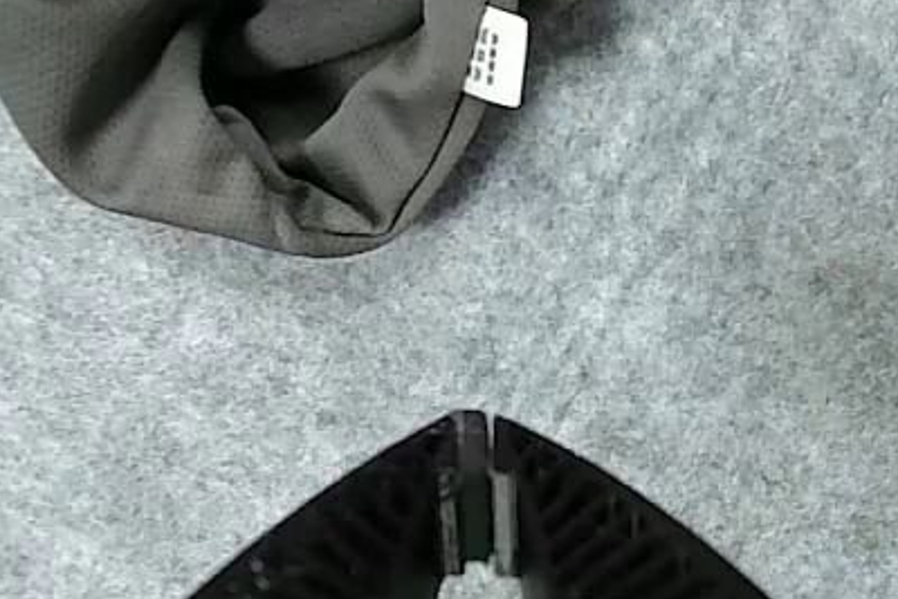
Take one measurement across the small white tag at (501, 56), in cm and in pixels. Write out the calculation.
True size ≈ 1.5 cm
Edge pixels: (490, 103), (512, 13)
Size in the image = √((512 - 490)² + (103 - 13)²) = 93 px
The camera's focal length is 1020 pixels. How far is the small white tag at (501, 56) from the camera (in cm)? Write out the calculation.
Distance from the camera = focal length · true size / size in the image = 1020 · 1.5 / 93 = 16.5 cm
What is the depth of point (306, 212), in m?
0.189
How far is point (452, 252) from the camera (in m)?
0.208
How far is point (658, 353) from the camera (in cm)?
20.7
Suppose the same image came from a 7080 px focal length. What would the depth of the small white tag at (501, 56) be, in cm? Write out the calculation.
Distance from the camera = focal length · true size / size in the image = 7080 · 1.5 / 93 = 114.2 cm
